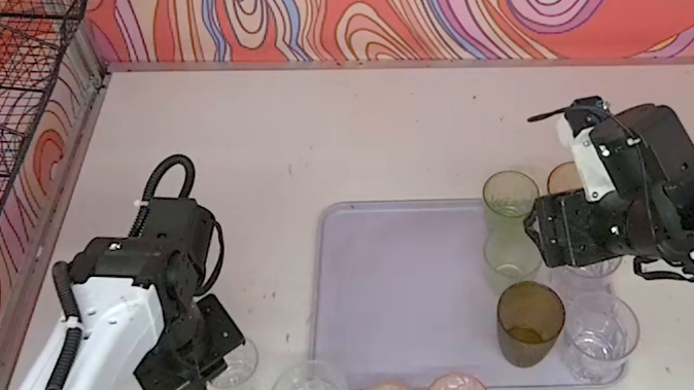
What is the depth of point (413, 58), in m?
1.267
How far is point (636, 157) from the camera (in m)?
0.576
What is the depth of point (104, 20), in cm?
119.2
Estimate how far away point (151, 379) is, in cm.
71.7
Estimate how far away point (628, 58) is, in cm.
126.7
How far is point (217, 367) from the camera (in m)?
0.746
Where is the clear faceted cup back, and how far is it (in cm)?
(603, 338), 92.2 cm
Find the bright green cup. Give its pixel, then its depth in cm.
(512, 193), 97.9 cm
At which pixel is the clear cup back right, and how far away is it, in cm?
(579, 280), 96.7 cm
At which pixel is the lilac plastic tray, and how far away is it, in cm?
(402, 290), 96.3 cm
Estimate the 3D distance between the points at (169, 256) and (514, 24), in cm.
76.5
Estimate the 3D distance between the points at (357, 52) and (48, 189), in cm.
51.8
